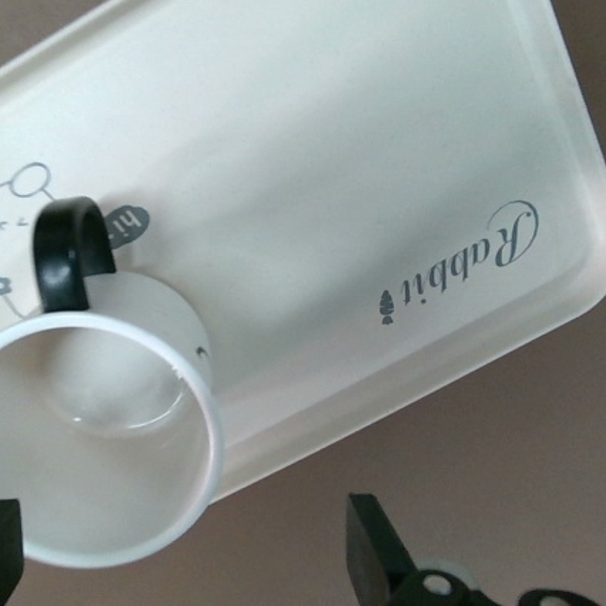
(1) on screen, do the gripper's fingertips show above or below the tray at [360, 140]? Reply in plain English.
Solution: The gripper's fingertips appear below the tray at [360, 140] in the photo.
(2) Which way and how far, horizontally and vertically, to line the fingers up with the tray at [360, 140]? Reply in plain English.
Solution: Move the gripper 72 mm to the right and 126 mm up.
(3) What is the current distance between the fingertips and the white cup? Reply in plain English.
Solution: Close to 107 mm.
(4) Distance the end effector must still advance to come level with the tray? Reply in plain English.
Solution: 92 mm in the pointing direction.
